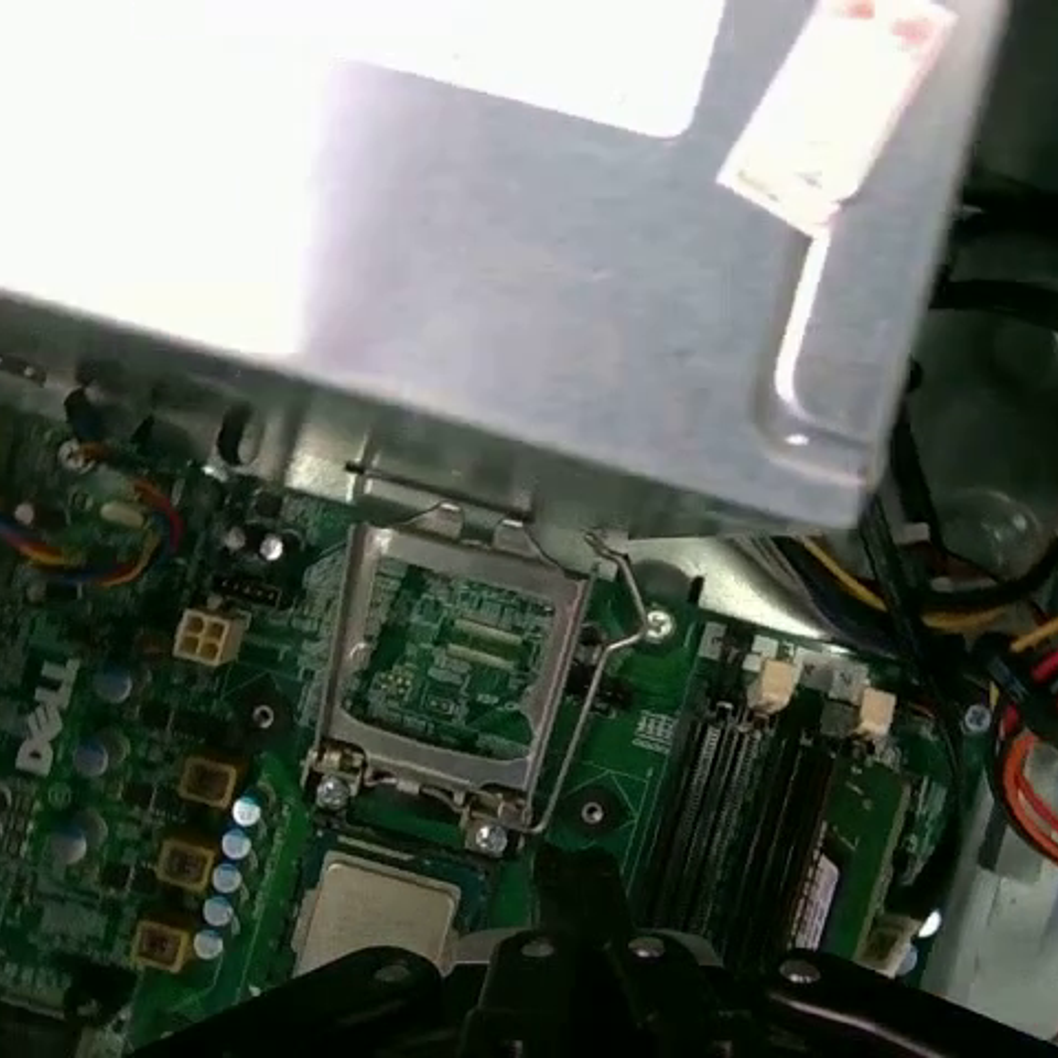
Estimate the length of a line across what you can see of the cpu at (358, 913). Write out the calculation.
Physical size ≈ 3.3 cm
Opposite edges: (303, 913), (457, 913)
Size in pixels = 457 − 303 = 154 px
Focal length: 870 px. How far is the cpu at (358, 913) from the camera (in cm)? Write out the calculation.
Distance = focal length × physical size ÷ size in pixels = 870 × 3.3 ÷ 154 = 18.6 cm
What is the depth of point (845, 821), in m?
0.17
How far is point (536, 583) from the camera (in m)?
0.17
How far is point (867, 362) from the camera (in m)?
0.05
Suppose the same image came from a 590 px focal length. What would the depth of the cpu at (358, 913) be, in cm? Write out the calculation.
Distance = focal length × physical size ÷ size in pixels = 590 × 3.3 ÷ 154 = 12.6 cm
